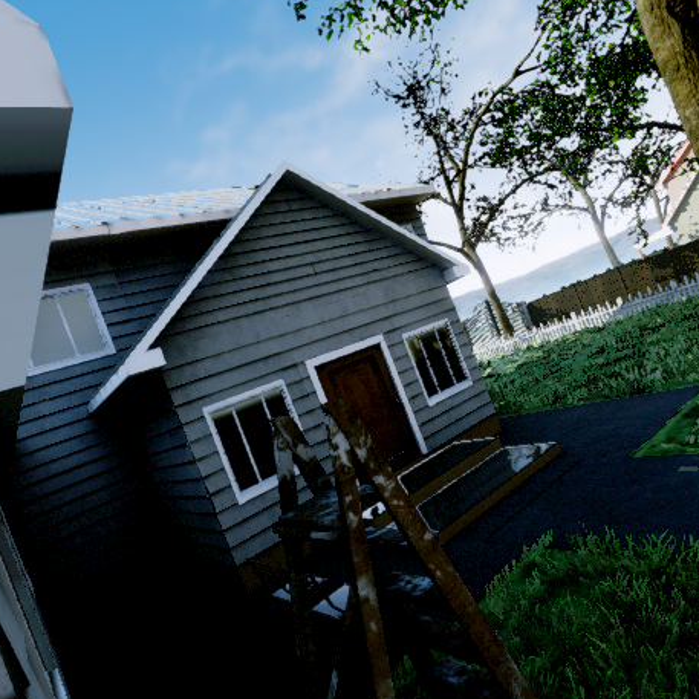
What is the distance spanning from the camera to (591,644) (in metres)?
3.29

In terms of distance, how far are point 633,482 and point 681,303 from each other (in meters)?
16.3

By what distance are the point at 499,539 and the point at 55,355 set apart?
7.65 m

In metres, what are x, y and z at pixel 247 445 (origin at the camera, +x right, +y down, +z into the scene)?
(-1.46, 1.38, 6.74)

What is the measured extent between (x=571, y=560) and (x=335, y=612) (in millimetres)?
2206

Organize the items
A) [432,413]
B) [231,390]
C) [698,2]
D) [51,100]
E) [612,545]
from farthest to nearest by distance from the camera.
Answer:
[698,2], [432,413], [231,390], [612,545], [51,100]

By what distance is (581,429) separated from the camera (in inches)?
328

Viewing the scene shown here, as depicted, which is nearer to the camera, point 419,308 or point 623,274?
point 419,308

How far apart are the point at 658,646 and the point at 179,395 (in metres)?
5.45

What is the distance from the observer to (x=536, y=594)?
4.05 m

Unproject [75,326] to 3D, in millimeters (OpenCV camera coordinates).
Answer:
(-4984, -395, 8590)

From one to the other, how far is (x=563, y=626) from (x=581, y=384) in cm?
892

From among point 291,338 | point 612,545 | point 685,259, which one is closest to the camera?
point 612,545

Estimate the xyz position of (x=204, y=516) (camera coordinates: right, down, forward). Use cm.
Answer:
(-206, 236, 662)

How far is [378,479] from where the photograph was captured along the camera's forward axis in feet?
6.96

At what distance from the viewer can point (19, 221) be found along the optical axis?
1.48 metres

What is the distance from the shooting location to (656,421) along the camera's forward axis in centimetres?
739

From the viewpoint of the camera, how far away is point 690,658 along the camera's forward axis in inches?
119

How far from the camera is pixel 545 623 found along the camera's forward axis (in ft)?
12.3

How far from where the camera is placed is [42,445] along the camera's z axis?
25.4 ft

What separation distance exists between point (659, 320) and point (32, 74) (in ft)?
65.3

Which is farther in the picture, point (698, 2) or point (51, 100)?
point (698, 2)

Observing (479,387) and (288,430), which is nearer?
(288,430)
